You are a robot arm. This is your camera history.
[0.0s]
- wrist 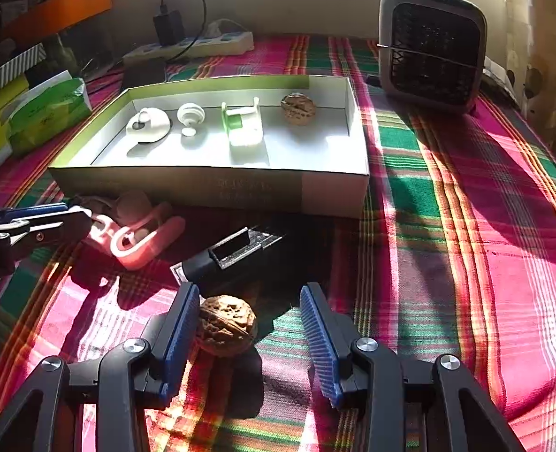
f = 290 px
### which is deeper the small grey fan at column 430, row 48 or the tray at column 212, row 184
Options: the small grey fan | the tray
the small grey fan

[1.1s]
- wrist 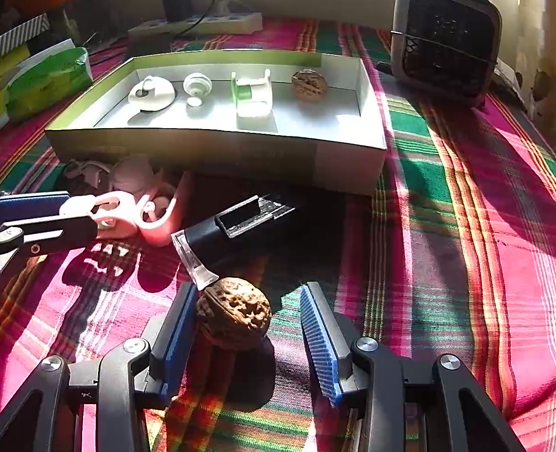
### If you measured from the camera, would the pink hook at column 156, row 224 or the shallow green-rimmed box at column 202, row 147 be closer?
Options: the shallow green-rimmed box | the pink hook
the pink hook

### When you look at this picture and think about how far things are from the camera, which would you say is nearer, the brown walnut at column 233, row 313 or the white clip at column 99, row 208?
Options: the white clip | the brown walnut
the brown walnut

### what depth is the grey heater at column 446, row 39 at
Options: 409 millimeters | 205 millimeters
205 millimeters

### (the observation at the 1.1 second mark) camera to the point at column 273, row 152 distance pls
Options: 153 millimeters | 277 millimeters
153 millimeters

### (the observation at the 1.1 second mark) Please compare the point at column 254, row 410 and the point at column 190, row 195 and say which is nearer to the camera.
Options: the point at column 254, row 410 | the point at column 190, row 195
the point at column 254, row 410

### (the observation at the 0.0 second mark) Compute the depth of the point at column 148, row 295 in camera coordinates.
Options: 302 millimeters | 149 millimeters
149 millimeters

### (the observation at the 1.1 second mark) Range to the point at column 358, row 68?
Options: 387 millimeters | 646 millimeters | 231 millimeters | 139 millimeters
231 millimeters

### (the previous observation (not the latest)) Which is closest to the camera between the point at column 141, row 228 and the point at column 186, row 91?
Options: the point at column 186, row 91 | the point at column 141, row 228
the point at column 141, row 228

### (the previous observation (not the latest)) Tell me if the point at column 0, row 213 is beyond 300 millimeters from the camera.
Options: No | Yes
No

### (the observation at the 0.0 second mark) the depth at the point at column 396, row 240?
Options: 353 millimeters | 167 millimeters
167 millimeters

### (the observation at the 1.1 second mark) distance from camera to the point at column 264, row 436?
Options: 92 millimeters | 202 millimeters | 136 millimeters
92 millimeters

